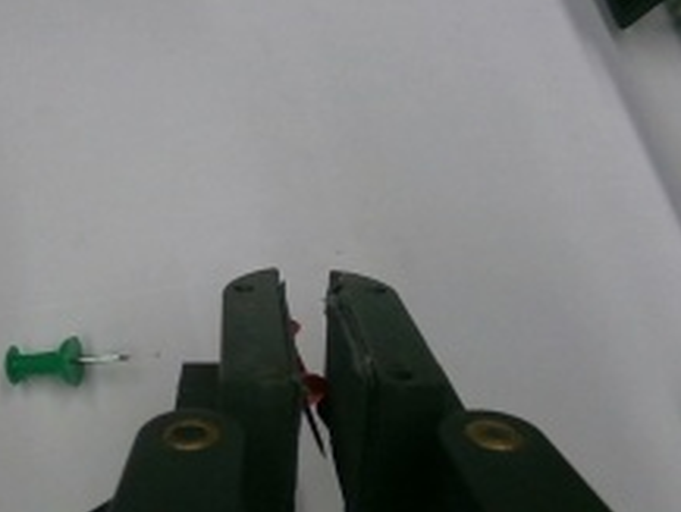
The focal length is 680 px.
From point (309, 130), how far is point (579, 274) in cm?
6.4

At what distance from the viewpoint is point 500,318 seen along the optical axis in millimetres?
140

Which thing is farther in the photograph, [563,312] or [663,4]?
[663,4]

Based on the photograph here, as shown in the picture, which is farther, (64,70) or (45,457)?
(64,70)

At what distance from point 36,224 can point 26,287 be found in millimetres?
14

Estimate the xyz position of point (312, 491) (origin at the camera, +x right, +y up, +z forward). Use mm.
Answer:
(-5, -38, 110)

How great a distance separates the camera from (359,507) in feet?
0.259

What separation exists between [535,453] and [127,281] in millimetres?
90

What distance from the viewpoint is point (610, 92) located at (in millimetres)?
167

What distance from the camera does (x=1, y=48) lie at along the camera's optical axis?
0.153 meters

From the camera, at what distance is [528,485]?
64 millimetres

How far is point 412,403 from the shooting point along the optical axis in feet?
0.247

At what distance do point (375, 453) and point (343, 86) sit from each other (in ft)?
0.337

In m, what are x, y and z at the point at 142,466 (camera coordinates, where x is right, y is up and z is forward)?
(-0.019, -0.020, 0.062)

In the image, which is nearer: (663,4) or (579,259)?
(579,259)

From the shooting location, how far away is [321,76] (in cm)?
16.0

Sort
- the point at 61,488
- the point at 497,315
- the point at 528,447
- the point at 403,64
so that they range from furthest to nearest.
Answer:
the point at 403,64 → the point at 497,315 → the point at 61,488 → the point at 528,447

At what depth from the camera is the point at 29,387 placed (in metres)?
0.122

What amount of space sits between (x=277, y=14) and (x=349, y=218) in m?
0.057

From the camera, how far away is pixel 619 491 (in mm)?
129

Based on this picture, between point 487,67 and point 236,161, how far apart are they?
0.063m

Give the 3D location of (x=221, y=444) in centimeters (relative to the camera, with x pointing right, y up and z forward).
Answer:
(-1.2, -1.9, 6.6)

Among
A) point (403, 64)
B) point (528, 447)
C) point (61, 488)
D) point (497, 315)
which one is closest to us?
point (528, 447)
